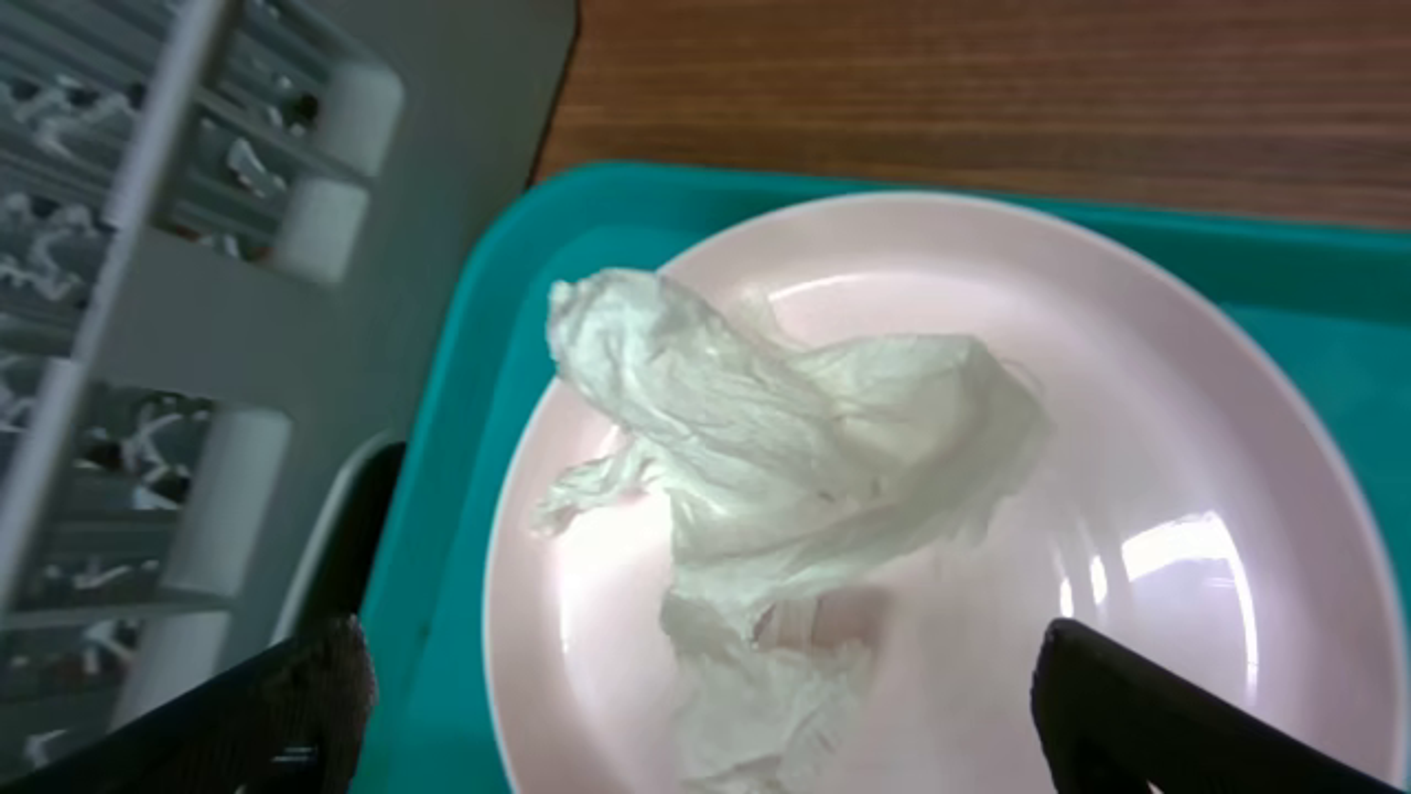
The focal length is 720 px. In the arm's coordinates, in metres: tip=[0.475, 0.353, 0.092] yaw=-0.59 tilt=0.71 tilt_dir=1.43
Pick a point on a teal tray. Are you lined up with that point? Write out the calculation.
Teal tray: pixel (1310, 283)
Going straight down, the gripper lands at: (823, 603)
Error right in the image ≈ 0.107 m
Error up in the image ≈ 0.069 m
Image right, in the arm's axes = (cos(yaw), sin(yaw)) = (cos(-0.59), sin(-0.59)) = (0.831, -0.556)
Image up, in the arm's axes = (-sin(yaw), cos(yaw)) = (0.556, 0.831)
Move = error right × image right + error up × image up = 0.107 × (0.831, -0.556) + 0.069 × (0.556, 0.831) = (0.127, -0.002) m
Goal = tip + move = (0.475, 0.353) + (0.127, -0.002) = (0.602, 0.351) m
Length of the move = √(0.127² + (-0.002)²) = 0.127 m
Lined up (within 0.02 m)? 0.127 ≥ 0.02, so no
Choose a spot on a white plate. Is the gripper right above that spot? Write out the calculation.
White plate: pixel (1182, 532)
Going straight down, the gripper lands at: (823, 603)
Error right in the image ≈ 0.076 m
Error up in the image ≈ 0.017 m
Image right, in the arm's axes = (cos(yaw), sin(yaw)) = (cos(-0.59), sin(-0.59)) = (0.831, -0.556)
Image up, in the arm's axes = (-sin(yaw), cos(yaw)) = (0.556, 0.831)
Move = error right × image right + error up × image up = 0.076 × (0.831, -0.556) + 0.017 × (0.556, 0.831) = (0.073, -0.028) m
Goal = tip + move = (0.475, 0.353) + (0.073, -0.028) = (0.548, 0.325) m
Length of the move = √(0.073² + (-0.028)²) = 0.078 m
Lined up (within 0.02 m)? 0.078 ≥ 0.02, so no
